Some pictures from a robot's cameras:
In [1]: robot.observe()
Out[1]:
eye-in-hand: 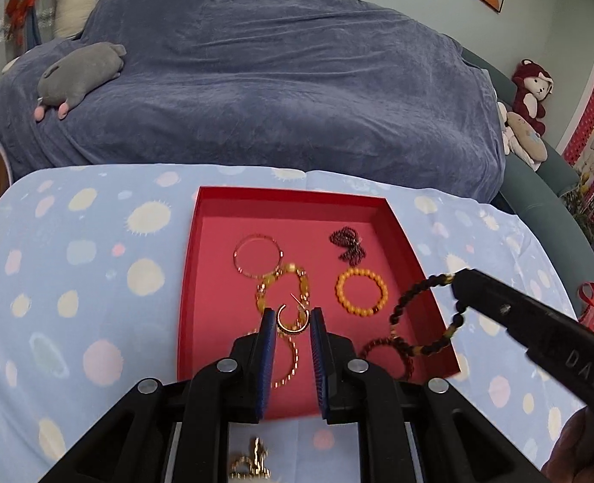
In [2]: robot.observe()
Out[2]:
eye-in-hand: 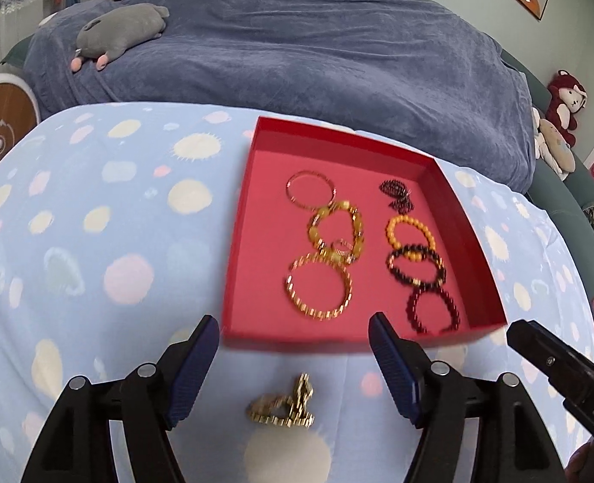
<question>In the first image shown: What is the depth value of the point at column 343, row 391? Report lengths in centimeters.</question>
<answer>7.0</answer>
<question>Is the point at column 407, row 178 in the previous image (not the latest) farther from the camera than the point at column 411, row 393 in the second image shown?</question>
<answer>Yes</answer>
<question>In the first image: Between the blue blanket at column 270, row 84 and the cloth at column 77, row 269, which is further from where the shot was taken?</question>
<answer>blue blanket</answer>
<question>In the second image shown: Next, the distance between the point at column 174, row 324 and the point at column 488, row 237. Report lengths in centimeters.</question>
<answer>41.9</answer>
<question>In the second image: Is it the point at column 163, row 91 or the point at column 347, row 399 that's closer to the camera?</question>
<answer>point at column 347, row 399</answer>
